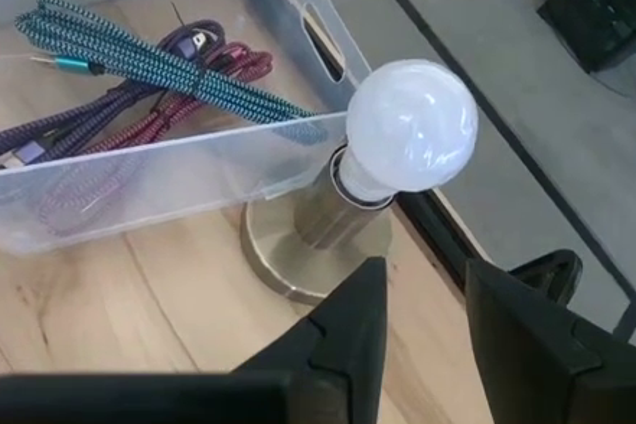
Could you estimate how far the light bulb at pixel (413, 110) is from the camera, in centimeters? 19.4 centimeters
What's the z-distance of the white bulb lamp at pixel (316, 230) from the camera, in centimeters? 27.1 centimeters
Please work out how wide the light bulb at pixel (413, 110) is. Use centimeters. 5.6 centimeters
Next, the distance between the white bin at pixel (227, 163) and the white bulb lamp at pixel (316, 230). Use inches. 2.7 inches
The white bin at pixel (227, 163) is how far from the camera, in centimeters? 22.5 centimeters
